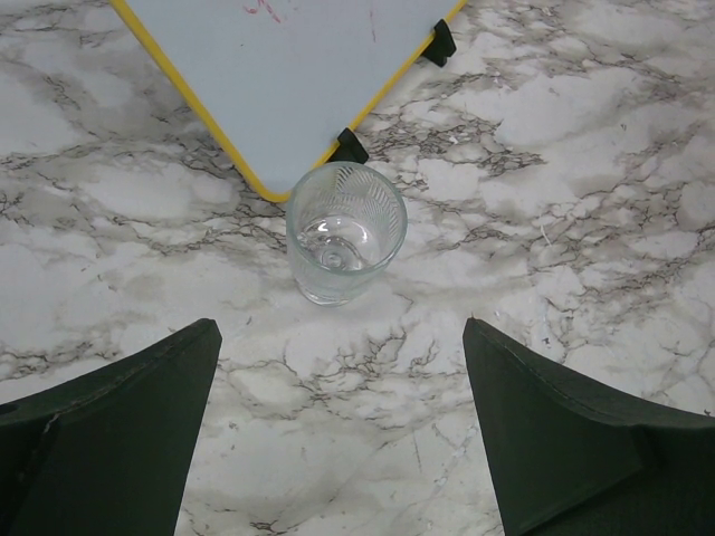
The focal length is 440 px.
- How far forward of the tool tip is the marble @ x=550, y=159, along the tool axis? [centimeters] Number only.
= 27
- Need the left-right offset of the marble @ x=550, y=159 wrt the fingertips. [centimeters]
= 19 to the right
